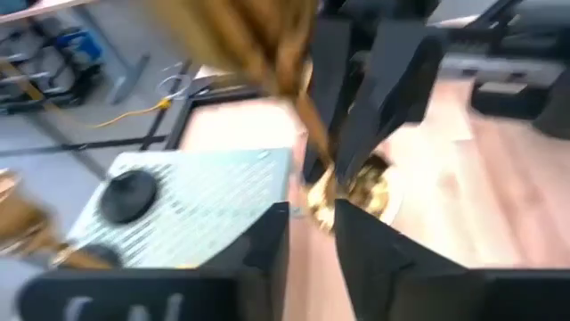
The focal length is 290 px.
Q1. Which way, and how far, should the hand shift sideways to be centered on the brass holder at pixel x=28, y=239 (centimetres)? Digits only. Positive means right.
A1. -12.5

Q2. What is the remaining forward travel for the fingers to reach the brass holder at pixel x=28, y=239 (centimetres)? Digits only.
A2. 1.0

